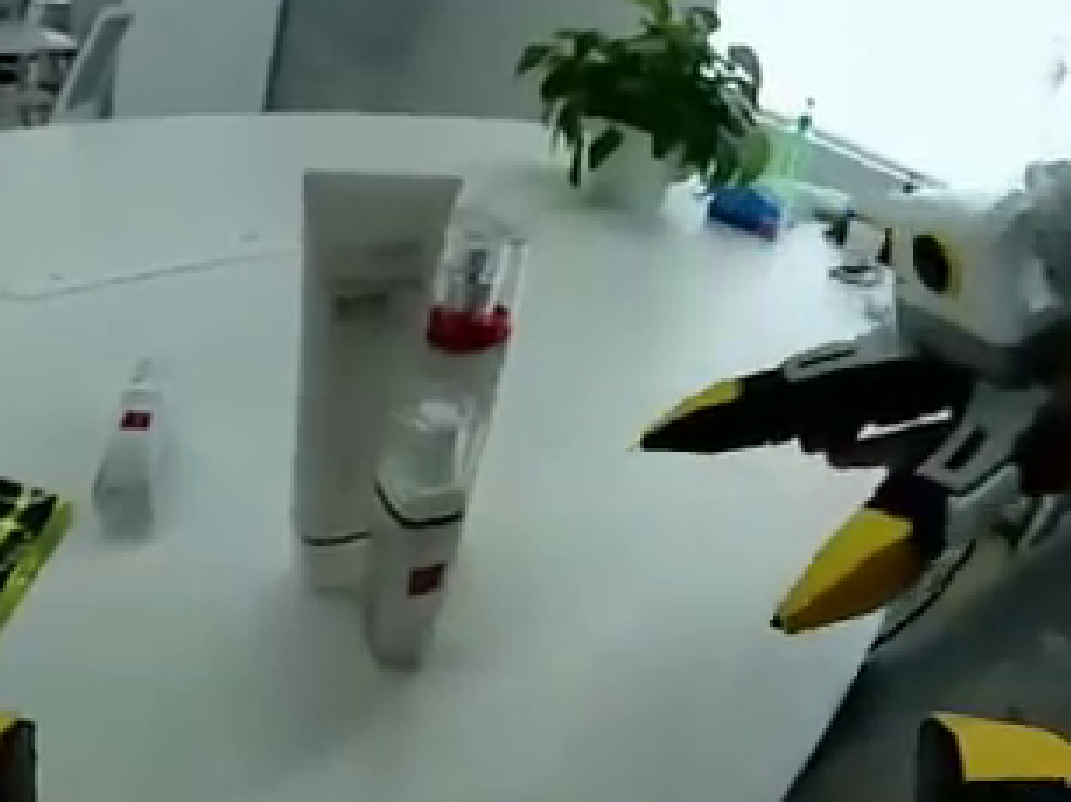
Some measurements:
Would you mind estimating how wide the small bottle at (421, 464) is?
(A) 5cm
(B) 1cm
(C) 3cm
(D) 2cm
C
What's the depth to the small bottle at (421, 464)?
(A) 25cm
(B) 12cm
A
